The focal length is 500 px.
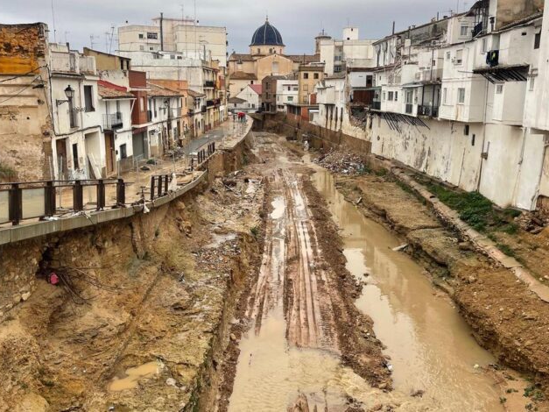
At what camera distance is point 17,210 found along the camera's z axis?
36.8 ft

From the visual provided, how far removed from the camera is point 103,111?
27252 millimetres

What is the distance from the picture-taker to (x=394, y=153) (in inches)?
1746

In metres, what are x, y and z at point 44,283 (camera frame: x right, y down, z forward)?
(-5.68, 1.91, 12.51)

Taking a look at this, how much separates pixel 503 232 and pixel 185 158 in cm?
2070

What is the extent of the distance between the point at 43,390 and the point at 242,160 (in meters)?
41.4

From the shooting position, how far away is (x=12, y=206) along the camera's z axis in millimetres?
11044

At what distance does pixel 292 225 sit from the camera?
3153 cm

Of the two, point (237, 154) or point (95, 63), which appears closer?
point (95, 63)

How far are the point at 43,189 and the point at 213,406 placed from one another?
708cm

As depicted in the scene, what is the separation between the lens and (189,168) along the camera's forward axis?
30286 millimetres

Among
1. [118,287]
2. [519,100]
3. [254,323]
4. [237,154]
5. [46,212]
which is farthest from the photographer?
[237,154]

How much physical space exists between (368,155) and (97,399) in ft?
134

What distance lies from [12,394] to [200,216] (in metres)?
16.6

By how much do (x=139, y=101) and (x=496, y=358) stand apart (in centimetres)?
2673

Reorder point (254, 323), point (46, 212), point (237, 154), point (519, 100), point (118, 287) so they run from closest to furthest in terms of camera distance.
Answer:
1. point (46, 212)
2. point (118, 287)
3. point (254, 323)
4. point (519, 100)
5. point (237, 154)

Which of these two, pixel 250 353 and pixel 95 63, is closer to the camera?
pixel 250 353

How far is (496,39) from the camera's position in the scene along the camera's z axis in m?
24.7

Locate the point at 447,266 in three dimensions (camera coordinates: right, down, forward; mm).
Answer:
(7774, 2728, 22376)

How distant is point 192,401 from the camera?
12.2 metres

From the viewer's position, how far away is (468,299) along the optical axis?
61.9 feet

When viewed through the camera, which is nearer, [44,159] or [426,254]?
[44,159]

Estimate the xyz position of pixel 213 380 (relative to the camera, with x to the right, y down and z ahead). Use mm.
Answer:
(-1735, 4926, 14269)
